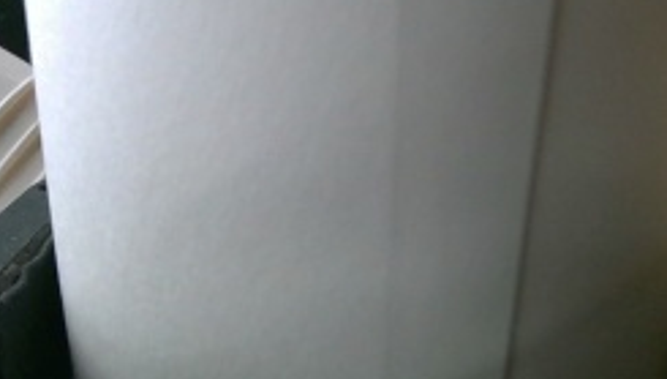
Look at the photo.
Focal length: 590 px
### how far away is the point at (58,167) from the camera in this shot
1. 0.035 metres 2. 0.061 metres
2

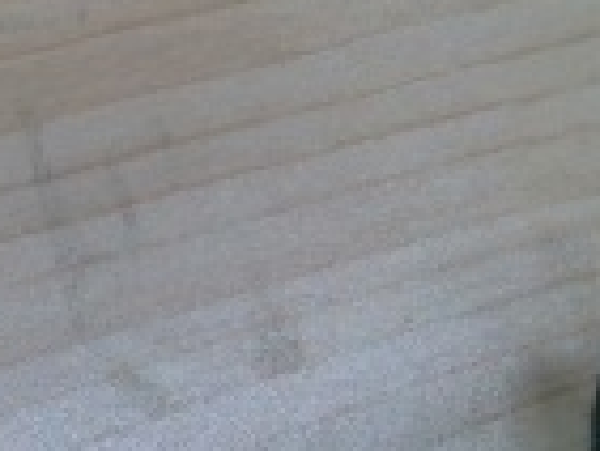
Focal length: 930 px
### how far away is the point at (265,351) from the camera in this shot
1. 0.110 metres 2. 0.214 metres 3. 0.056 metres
1

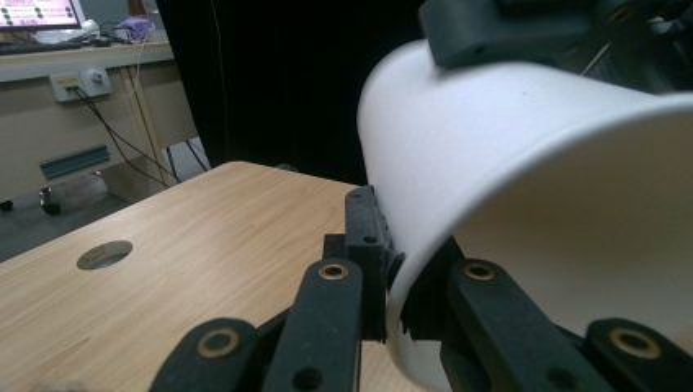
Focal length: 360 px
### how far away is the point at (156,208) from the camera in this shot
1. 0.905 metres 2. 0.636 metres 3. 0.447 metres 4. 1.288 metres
3

